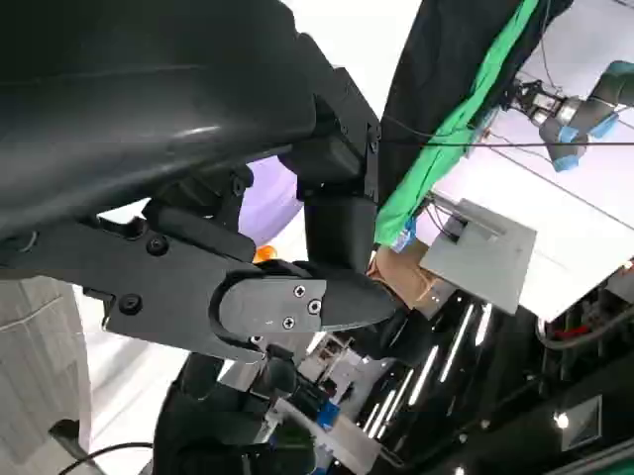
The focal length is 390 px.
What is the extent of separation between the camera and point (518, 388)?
4.000 m

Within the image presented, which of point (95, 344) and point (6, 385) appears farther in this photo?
point (6, 385)

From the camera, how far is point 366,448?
5.658 metres

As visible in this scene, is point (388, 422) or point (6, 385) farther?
point (388, 422)

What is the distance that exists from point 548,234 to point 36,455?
7.941ft

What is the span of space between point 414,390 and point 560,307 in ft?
12.651

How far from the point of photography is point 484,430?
4029 mm

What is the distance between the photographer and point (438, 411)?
542.3 cm

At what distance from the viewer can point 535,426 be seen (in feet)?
10.626

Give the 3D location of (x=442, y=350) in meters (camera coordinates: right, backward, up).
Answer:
(1.708, -5.541, -1.598)

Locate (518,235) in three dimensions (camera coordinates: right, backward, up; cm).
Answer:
(78.6, -155.6, 1.6)

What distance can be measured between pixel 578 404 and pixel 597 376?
10.28 inches

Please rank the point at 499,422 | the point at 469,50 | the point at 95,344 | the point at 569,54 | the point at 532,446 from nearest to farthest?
the point at 95,344, the point at 469,50, the point at 569,54, the point at 532,446, the point at 499,422

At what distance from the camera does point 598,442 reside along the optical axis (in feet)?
8.398

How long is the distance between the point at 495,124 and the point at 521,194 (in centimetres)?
39.9

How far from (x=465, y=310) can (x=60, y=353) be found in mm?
5261

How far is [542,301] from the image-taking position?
2.230 metres

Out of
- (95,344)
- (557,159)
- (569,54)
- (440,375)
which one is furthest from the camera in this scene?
(440,375)

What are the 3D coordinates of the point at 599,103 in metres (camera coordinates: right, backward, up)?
(0.745, -1.034, 0.366)

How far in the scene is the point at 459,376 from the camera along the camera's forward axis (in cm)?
536.7

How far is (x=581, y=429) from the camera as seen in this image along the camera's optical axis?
8.990 ft

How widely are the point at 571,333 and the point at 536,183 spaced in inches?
104.23

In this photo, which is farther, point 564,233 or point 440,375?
point 440,375
